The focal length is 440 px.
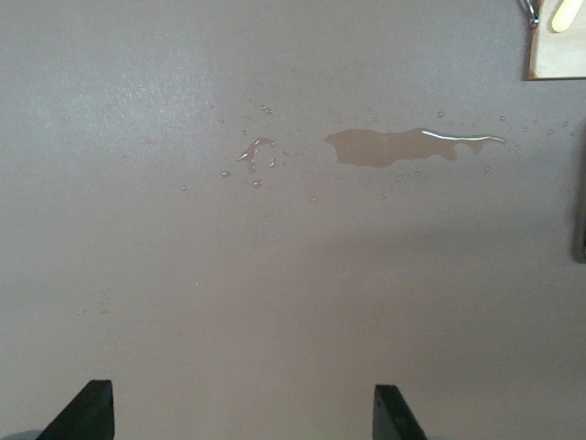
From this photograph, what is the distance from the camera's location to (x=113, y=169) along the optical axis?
570 millimetres

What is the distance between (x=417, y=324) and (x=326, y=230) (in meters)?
0.192

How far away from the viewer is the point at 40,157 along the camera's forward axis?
22.16 inches

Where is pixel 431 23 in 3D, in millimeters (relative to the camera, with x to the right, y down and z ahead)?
(166, -237, 552)

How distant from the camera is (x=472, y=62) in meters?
0.563

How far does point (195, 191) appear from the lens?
0.581 meters

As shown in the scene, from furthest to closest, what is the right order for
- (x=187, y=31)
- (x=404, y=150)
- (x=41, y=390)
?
(x=41, y=390) → (x=404, y=150) → (x=187, y=31)

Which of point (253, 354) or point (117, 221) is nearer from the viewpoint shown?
point (117, 221)

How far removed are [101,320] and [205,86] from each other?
0.355m

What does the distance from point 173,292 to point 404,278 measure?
1.059 ft

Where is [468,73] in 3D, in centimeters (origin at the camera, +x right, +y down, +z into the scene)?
(21.7, -18.1, 56.6)

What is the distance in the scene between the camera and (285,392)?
646 mm

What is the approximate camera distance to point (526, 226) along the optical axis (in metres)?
0.609

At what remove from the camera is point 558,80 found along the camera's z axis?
0.572 metres

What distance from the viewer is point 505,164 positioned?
1.939ft

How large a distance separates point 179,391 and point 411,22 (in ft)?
1.936

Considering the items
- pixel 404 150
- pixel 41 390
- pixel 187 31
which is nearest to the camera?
pixel 187 31

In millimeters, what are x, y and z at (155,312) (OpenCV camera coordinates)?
(-194, 131, 613)

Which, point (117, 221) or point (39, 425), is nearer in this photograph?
point (117, 221)

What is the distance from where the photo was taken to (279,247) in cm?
60.1

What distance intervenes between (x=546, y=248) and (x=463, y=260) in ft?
0.375

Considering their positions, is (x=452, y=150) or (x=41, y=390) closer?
(x=452, y=150)

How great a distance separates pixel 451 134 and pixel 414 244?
0.150 meters
